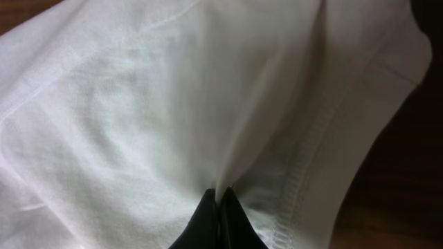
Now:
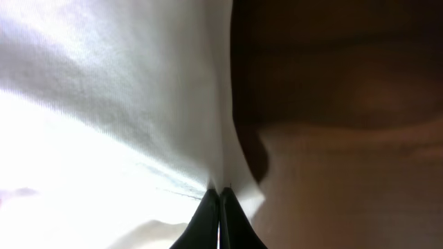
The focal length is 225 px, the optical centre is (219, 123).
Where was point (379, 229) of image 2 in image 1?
out of view
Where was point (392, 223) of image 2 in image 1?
out of view
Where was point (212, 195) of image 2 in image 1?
on the gripper
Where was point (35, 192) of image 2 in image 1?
out of view
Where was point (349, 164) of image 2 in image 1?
out of view
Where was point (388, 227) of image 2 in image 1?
out of view
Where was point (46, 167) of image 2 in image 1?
out of view
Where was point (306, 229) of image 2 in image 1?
out of view
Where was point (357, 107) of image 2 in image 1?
out of view
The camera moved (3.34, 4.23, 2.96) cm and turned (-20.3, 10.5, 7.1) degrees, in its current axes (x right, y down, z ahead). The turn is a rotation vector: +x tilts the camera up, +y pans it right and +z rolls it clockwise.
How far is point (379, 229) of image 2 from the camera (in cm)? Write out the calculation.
Same point in image 1: out of view, so can't triangulate
Depth by eye ~ 12.5 cm
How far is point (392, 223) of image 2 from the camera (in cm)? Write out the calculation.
Same point in image 1: out of view, so can't triangulate
Depth by eye ~ 12.2 cm
